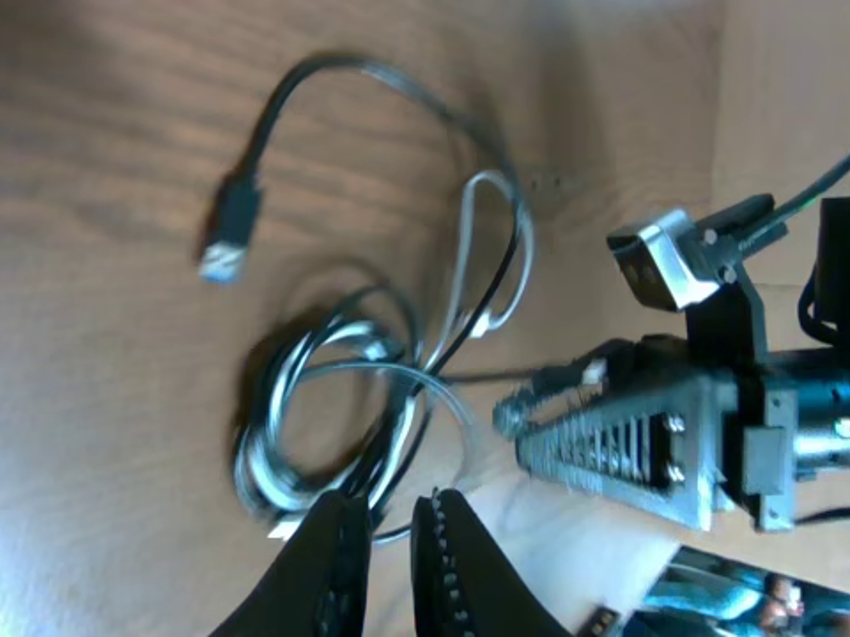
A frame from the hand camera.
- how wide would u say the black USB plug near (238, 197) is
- ~1.7 cm
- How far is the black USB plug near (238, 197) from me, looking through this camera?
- ~22.8 cm
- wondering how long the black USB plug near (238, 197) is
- ~4.6 cm
